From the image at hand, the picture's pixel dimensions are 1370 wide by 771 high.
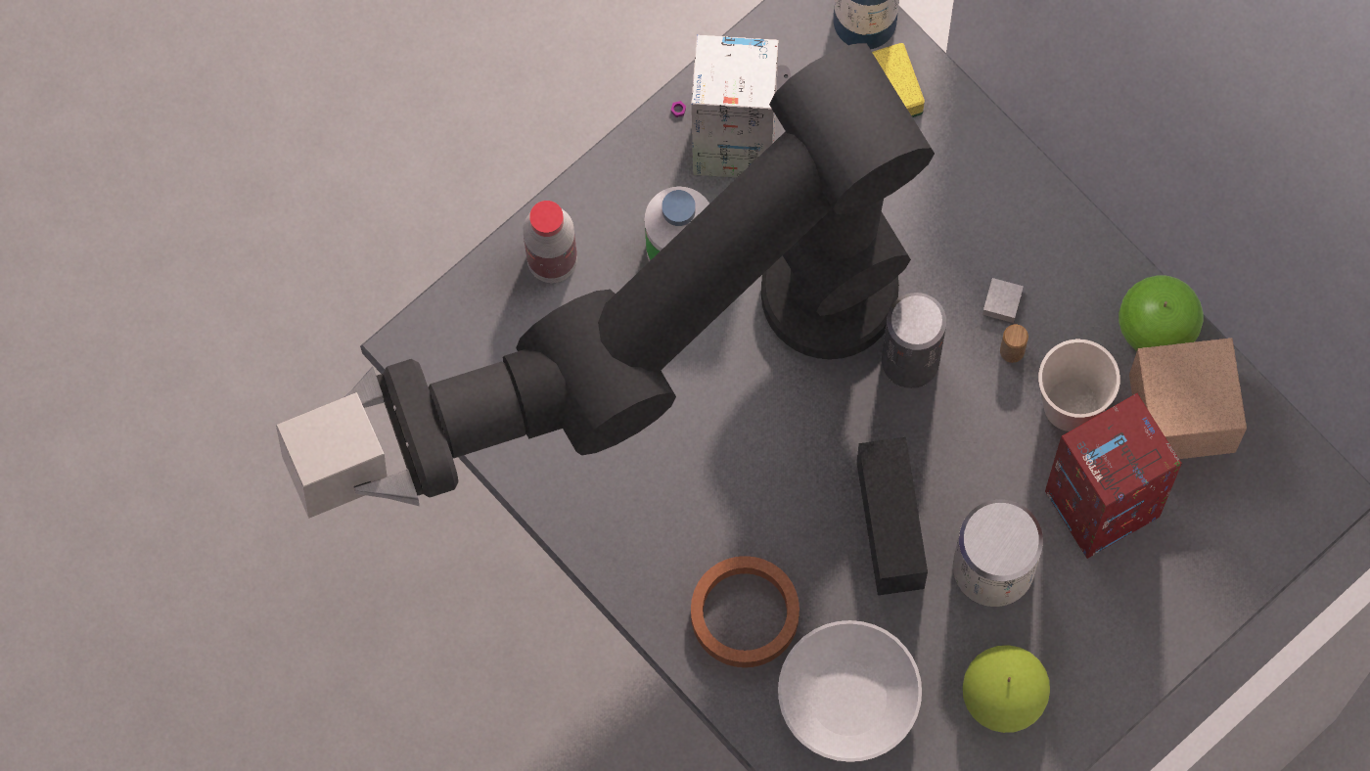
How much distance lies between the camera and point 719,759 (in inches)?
177.47

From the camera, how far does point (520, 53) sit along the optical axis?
15.518 ft

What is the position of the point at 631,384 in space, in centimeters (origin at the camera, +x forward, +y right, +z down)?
(344.3, -4.4, -0.1)

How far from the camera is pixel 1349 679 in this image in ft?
13.46

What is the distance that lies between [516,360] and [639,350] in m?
0.10

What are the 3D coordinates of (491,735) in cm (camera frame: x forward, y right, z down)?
(451.8, -20.9, 37.9)

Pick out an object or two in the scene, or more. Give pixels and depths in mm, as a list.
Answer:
- cup (1077,383): 3808 mm
- cylinder (1014,343): 3771 mm

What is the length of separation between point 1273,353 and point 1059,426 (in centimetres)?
73.3

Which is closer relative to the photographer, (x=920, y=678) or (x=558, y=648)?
(x=920, y=678)

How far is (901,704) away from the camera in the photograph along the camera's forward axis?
146.37 inches

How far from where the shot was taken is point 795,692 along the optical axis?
3.72m

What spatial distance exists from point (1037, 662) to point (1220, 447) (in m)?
0.27

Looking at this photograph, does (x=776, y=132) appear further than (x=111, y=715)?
No

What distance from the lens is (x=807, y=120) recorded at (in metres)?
3.37

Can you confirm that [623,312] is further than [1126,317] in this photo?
No

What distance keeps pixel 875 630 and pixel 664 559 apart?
0.20 metres

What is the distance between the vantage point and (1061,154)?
4.56m

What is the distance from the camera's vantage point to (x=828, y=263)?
3619 mm
